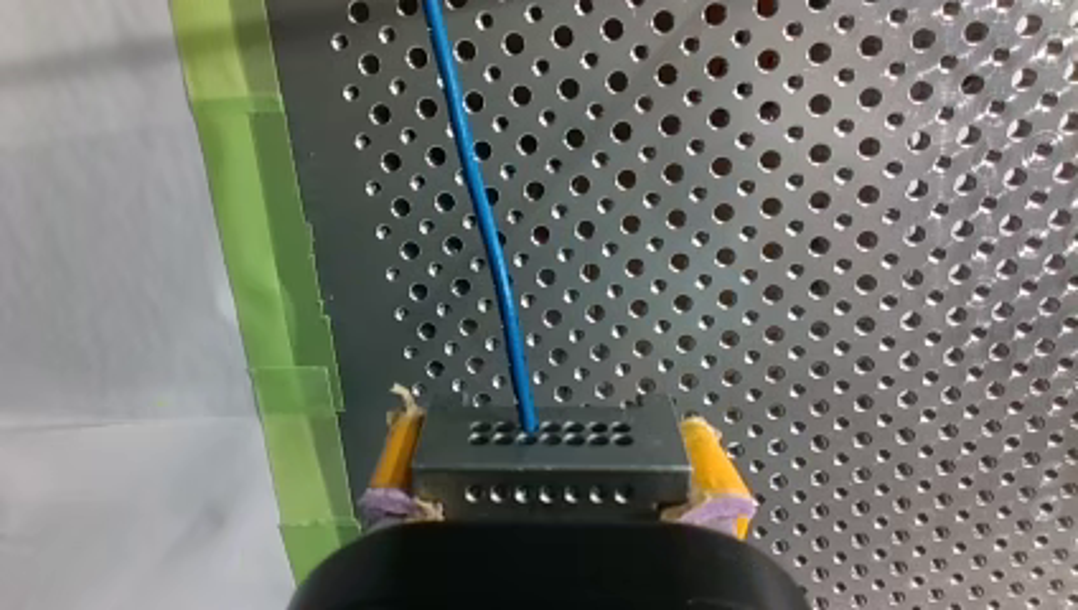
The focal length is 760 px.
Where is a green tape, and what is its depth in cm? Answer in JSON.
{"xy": [273, 293], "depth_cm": 34.3}
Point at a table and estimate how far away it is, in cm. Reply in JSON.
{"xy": [825, 255], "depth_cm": 32.3}
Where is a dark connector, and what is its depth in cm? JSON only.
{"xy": [547, 466], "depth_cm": 10.6}
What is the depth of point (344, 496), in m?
0.383
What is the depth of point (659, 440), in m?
0.110
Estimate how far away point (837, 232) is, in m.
0.319
